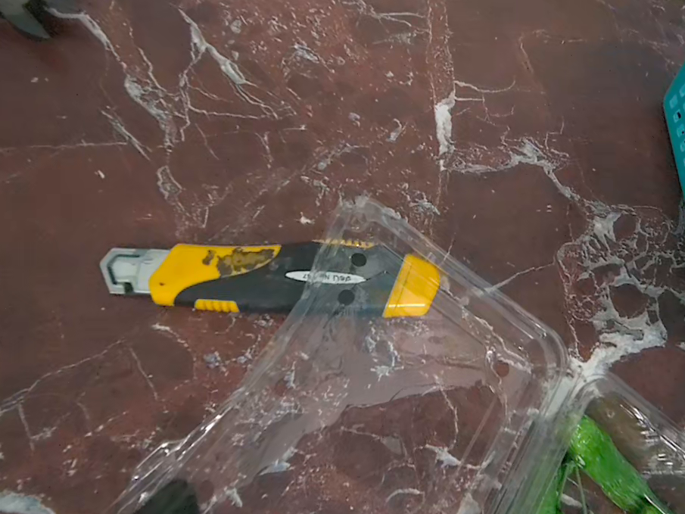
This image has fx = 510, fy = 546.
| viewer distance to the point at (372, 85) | 12.3 in. |
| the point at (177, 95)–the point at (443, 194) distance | 6.2 in. |
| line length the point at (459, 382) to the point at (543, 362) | 2.0 in. |
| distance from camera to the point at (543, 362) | 10.9 in. |
